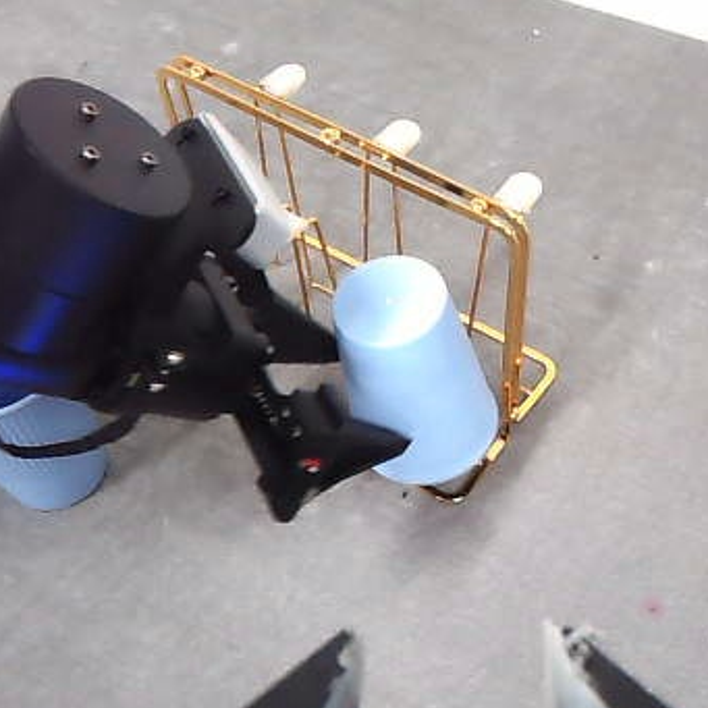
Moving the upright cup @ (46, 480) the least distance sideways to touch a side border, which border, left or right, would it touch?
left
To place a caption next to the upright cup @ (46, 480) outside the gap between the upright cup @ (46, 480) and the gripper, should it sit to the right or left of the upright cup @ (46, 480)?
left
